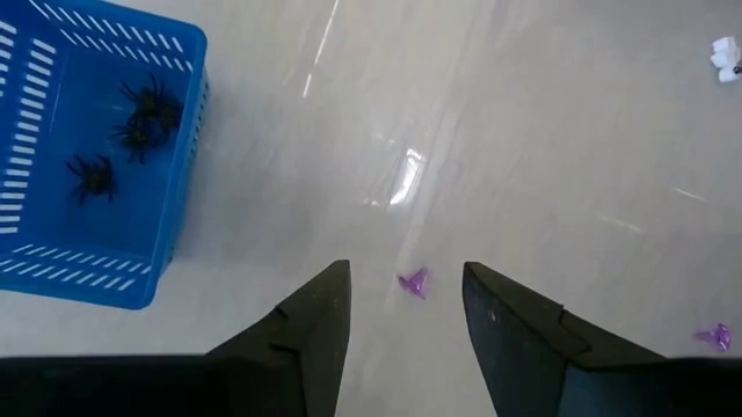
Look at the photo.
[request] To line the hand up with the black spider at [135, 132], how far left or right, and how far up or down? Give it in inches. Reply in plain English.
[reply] Aiming the tool tip at the black spider at [135, 132] without moving forward requires 6.5 inches to the left and 0.9 inches up.
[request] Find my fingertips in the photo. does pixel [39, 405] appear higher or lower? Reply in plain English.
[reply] In the photo, pixel [39, 405] appears lower than the fingertips.
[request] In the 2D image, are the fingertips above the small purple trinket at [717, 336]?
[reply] Yes.
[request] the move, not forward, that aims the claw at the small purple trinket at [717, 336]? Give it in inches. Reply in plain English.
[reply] The alignment correction needed for the small purple trinket at [717, 336] in the gripper's own frame is 11.0 inches to the right and 6.0 inches down.
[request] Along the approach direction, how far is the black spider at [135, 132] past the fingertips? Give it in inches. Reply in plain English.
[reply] The fingertips would come level with the black spider at [135, 132] after a forward move of 5.7 inches.
